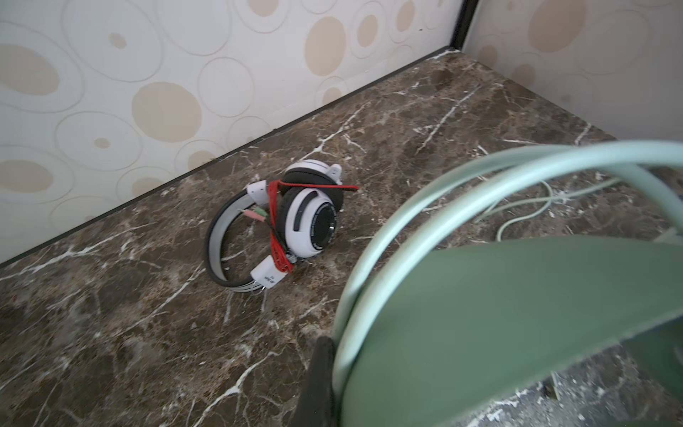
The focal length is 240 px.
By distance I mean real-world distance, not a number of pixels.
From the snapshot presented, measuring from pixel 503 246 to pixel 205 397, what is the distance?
37.2 cm

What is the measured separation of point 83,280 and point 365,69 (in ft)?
2.25

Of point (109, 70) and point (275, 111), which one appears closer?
point (109, 70)

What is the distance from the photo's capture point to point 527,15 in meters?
0.56

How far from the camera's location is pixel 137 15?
328mm

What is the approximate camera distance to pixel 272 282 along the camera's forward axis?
333 mm

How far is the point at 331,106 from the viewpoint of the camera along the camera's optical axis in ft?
1.91

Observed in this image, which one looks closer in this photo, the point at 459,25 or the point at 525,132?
the point at 525,132

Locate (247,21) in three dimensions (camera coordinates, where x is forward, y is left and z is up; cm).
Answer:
(40.4, 15.4, 30.3)

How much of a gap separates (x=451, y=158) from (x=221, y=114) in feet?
1.53

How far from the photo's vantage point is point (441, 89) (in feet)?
1.89

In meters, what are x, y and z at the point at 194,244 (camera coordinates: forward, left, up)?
(0.404, 0.244, -0.050)

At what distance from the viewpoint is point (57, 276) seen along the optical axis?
1.267ft

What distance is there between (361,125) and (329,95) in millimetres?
135

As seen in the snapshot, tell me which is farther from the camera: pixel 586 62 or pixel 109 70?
pixel 586 62

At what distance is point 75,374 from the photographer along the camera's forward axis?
1.040 feet

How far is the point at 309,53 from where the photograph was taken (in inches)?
19.66

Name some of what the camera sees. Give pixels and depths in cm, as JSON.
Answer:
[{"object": "white headphones", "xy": [310, 218], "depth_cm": 31.6}]
